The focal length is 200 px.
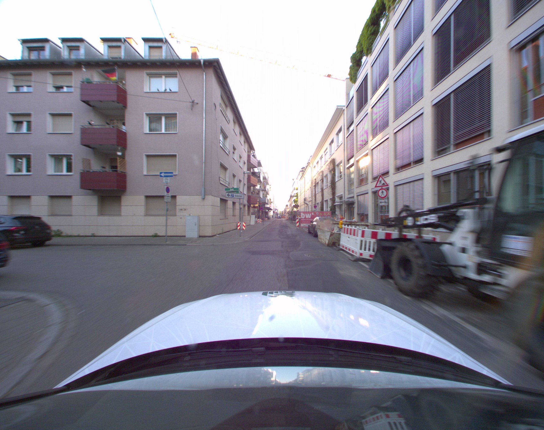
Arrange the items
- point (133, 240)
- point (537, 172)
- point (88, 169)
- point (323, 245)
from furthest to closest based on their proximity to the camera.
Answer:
point (88, 169) → point (133, 240) → point (323, 245) → point (537, 172)

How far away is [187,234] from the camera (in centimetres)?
1317

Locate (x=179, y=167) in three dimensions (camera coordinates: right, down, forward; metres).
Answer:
(-6.31, -3.00, 13.32)

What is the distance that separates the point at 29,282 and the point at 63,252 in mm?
5061

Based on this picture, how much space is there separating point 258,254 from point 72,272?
549 centimetres

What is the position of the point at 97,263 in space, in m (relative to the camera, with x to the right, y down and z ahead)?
(-5.84, 1.61, 6.67)

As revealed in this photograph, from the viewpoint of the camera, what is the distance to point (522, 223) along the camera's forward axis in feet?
7.87

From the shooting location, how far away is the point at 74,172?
45.0ft

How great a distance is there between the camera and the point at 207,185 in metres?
13.6

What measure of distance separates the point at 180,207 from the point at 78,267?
7.41 meters

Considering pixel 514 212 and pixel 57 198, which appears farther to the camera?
pixel 57 198

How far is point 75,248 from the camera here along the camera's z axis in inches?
391

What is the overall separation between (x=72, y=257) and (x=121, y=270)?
356cm

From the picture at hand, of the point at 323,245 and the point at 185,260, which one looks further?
the point at 323,245

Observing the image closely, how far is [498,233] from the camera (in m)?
2.63

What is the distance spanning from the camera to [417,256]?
3538 millimetres

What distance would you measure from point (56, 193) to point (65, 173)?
56.8 inches

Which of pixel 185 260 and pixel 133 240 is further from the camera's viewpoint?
pixel 133 240

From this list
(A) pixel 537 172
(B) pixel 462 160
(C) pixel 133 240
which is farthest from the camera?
(C) pixel 133 240

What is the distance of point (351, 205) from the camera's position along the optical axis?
2042cm

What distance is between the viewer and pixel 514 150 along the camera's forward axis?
250 centimetres

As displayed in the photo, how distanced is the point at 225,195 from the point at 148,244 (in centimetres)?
698

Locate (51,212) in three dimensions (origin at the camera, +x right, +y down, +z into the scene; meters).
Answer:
(-15.35, -0.09, 13.96)
